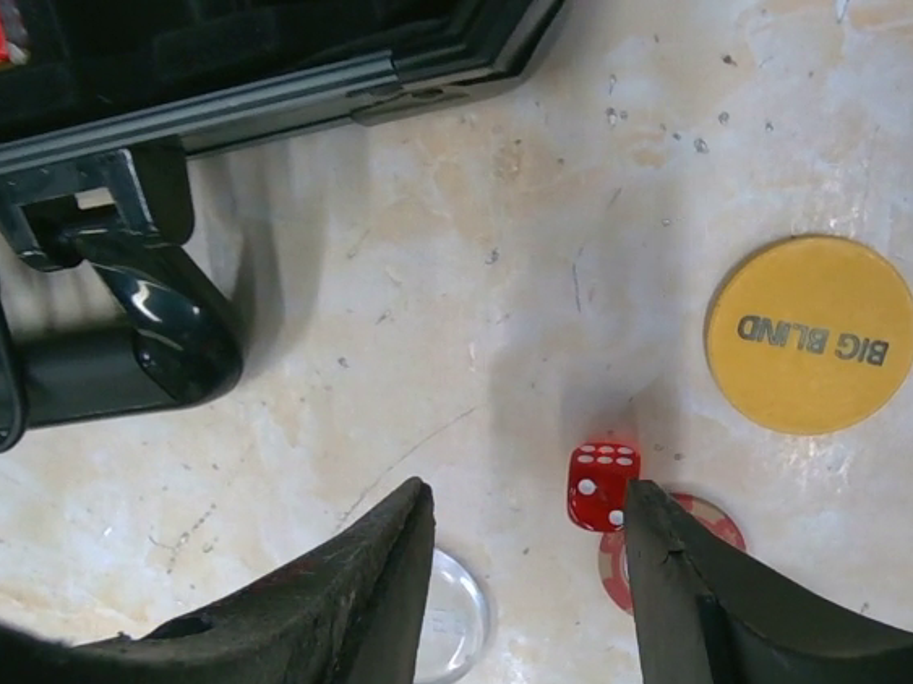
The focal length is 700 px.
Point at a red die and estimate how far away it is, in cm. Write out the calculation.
Position in the image: (604, 465)
Edge pixels: (590, 528), (611, 443)
Size in pixels = √((611 - 590)² + (528 - 443)²) = 88 px
Real size ≈ 2.1 cm
Distance = focal length · real size / size in pixels = 700 · 2.1 / 88 = 16.7 cm
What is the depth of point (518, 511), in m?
0.193
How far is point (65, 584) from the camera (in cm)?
22.5
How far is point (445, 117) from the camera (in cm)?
16.5
